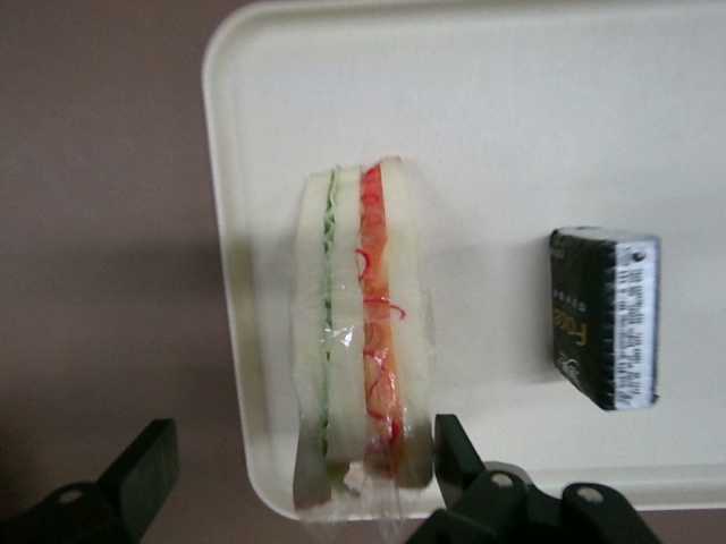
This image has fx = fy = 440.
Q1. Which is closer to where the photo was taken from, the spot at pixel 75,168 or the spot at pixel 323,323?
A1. the spot at pixel 323,323

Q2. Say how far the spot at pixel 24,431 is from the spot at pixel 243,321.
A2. 15 cm

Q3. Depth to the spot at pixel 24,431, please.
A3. 26 cm

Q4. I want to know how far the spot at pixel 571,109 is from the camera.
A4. 21 cm

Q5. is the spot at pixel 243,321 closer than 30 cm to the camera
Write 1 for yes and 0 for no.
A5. 1

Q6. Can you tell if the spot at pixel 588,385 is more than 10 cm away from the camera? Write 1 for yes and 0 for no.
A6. 1

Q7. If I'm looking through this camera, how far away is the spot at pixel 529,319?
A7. 23 cm

